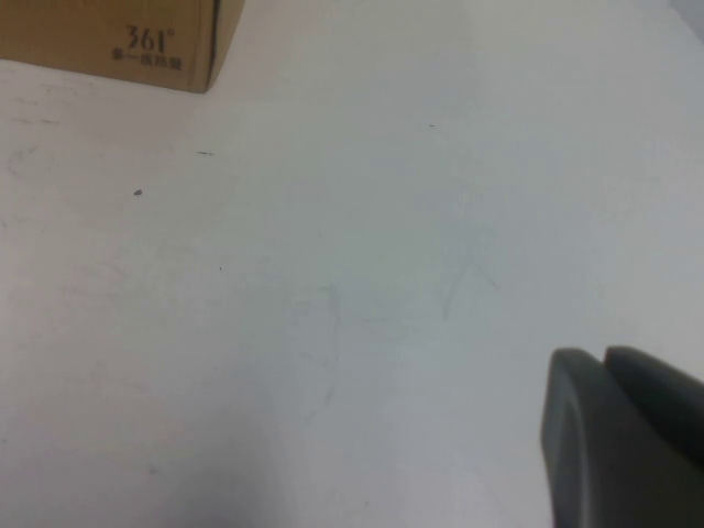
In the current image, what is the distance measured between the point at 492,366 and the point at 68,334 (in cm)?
18.9

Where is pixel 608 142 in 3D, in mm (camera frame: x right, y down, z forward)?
(177, -93, 459)

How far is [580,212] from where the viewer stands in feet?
1.32

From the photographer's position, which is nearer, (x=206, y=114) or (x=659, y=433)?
(x=659, y=433)

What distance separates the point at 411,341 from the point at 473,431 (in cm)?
5.1

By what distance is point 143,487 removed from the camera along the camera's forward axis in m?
0.25

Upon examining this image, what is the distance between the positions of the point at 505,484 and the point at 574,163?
0.24 meters

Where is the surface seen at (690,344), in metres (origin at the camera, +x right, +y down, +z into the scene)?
(0.177, 0.035, 0.350)

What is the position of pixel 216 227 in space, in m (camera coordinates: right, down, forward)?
(-0.067, -0.026, 0.336)

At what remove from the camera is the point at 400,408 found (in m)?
0.29

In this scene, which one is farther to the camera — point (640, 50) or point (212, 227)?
point (640, 50)

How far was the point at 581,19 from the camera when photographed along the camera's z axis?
0.58 metres

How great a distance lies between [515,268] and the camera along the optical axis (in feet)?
1.19

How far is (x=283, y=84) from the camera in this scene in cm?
43.0

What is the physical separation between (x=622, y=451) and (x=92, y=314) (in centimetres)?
25.8

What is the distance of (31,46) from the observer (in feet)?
1.24

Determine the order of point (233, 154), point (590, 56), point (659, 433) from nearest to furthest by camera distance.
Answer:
1. point (659, 433)
2. point (233, 154)
3. point (590, 56)

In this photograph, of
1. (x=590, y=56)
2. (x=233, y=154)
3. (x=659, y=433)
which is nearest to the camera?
(x=659, y=433)

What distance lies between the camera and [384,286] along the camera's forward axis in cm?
33.6

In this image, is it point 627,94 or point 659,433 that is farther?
point 627,94

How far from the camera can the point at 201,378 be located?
0.922 ft

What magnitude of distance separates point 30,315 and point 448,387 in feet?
0.60

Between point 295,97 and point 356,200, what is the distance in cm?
9.7
